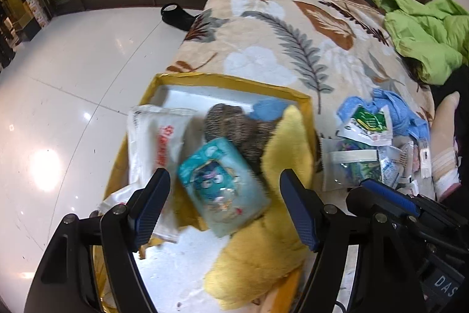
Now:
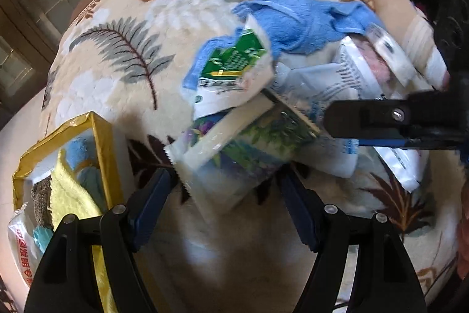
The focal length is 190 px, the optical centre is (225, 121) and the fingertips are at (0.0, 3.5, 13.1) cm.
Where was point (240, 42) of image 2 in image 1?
[377, 115]
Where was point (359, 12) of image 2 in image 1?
[423, 127]
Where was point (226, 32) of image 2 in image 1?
[364, 97]
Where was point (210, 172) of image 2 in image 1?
[340, 169]
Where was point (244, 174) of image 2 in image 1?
[351, 179]
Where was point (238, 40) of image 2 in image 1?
[376, 113]
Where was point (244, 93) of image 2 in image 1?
[372, 141]
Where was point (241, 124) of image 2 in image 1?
[364, 158]
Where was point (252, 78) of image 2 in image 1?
[379, 138]
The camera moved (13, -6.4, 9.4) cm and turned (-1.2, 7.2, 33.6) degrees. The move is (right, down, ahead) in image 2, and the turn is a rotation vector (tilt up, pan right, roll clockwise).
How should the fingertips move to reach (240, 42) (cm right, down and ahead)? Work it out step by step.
Match in image 1: (377, 115)
Lens distortion: too large to triangulate
Depth by eye ≈ 12.6 cm
Right of the camera ≈ 1.1 cm
Down from the camera ≈ -5.6 cm
From the fingertips = (right, down, depth) - fingertips = (1.1, -5.6, 12.6) - (0.0, 3.5, 13.1) = (1.1, -9.1, -0.5) cm
If I closed now, would that point be between the fingertips? no
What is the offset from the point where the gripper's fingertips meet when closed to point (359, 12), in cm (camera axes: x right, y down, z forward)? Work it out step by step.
Match in image 1: (423, 127)
Lens distortion: too large to triangulate
Depth by eye ≈ 15.5 cm
Right of the camera ≈ 15.9 cm
Down from the camera ≈ -12.9 cm
From the fingertips = (right, down, depth) - fingertips = (15.9, -12.9, 15.5) - (0.0, 3.5, 13.1) = (15.9, -16.4, 2.4) cm
If I closed now, would that point be between the fingertips? no
